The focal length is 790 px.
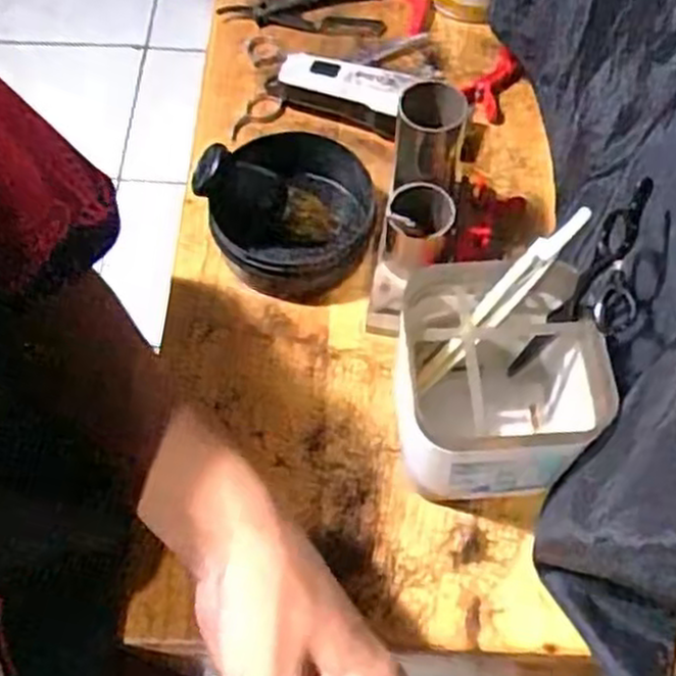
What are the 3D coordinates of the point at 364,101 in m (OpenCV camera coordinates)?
(0.017, -0.157, 0.522)

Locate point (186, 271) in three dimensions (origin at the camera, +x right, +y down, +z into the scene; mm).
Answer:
(-97, -43, 504)

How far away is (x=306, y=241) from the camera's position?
1.574 ft

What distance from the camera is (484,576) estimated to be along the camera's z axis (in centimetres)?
41.0

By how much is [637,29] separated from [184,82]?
1.71m

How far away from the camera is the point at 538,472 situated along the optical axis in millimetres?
395

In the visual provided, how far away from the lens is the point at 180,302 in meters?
0.48

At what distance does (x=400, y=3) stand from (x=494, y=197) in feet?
0.66

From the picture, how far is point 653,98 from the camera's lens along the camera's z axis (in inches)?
14.57

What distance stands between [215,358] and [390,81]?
21.6 centimetres

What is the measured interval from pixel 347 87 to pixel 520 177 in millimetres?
130

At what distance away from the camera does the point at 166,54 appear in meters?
1.92

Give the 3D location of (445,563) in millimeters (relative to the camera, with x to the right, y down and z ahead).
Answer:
(56, 117, 414)

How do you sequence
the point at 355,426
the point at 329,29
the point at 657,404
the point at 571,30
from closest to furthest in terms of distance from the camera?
the point at 657,404
the point at 355,426
the point at 571,30
the point at 329,29

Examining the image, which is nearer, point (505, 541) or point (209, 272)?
point (505, 541)

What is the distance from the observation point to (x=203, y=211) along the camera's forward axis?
51.0cm

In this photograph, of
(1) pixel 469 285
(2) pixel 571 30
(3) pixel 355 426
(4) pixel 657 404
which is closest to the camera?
(4) pixel 657 404

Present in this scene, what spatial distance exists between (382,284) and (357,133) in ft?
0.42

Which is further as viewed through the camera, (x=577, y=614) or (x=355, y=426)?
(x=355, y=426)

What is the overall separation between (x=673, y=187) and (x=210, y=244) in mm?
278

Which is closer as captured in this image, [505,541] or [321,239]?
[505,541]

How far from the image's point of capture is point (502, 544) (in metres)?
0.42

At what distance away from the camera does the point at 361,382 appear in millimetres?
460
